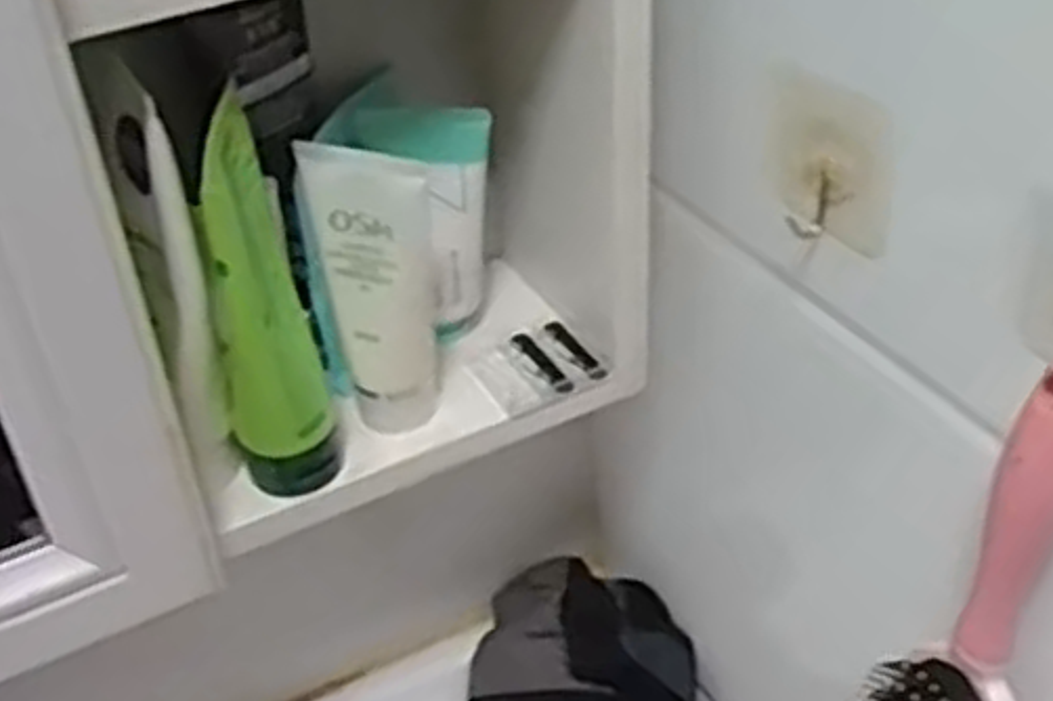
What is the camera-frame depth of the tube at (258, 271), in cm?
47.8
